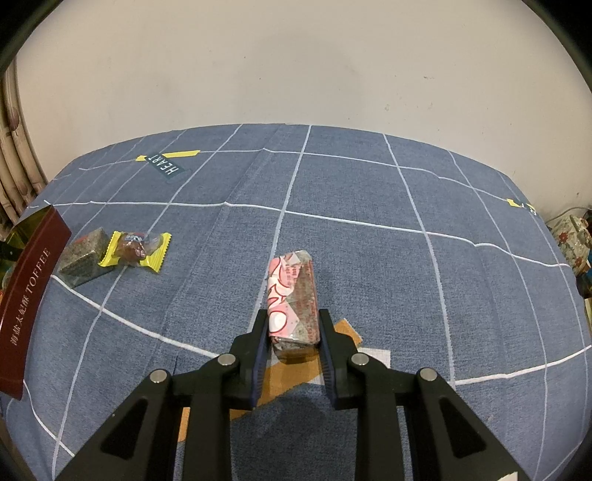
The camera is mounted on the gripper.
the yellow-wrapped candy at (137, 250) depth estimate: 0.147 metres
depth to the blue grid cloth at (370, 259): 0.157 metres
deeper of point (403, 76) and point (376, 277): point (403, 76)
the yellow-wrapped candy at (137, 250) → the blue grid cloth at (370, 259) length: 0.176 metres
depth reading for point (264, 419): 0.092 metres
farther of point (316, 91) and point (454, 306): point (316, 91)
camera distance point (168, 126) minus point (305, 110): 0.050 metres
